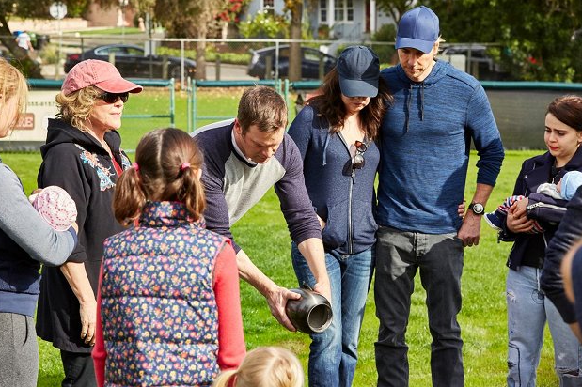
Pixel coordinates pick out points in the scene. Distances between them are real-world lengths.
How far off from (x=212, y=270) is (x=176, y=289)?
5.1 inches

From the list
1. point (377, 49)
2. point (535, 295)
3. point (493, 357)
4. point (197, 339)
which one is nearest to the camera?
point (197, 339)

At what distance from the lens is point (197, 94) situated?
24.6 m

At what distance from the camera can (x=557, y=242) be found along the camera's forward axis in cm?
279

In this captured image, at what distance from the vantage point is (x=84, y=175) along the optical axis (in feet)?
12.7

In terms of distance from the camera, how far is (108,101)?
4.03 meters

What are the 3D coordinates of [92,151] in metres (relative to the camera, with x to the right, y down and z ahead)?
(-0.86, -0.18, 3.98)

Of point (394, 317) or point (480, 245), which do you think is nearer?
point (394, 317)

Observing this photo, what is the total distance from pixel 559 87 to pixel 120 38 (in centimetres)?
1503

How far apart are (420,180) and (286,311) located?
140 cm

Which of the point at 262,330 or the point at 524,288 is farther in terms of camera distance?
the point at 262,330

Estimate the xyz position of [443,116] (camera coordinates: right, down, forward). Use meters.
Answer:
(0.80, -0.41, 4.83)

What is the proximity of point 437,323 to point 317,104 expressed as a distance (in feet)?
4.40

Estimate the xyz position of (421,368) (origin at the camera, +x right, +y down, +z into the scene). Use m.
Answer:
(0.87, 1.16, 6.09)

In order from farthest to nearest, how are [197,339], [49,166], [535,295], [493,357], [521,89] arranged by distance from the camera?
[521,89] > [493,357] > [535,295] > [49,166] > [197,339]

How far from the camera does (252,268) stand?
13.1ft

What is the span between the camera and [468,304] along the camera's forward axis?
768 cm

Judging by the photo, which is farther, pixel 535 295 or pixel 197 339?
pixel 535 295

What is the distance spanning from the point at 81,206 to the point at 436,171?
1.95 meters

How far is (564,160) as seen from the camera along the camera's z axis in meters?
4.63

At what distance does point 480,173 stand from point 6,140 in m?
13.4

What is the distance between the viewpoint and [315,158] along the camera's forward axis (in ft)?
15.8

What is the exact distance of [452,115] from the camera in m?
4.84
